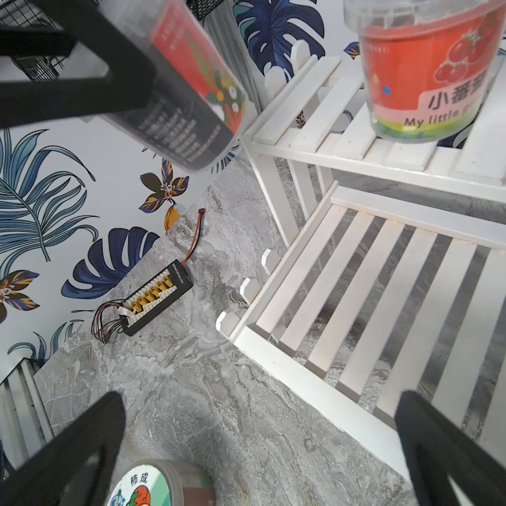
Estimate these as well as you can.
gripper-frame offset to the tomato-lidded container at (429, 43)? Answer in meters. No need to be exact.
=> right 0.06 metres / up 0.11 metres / forward 0.07 metres
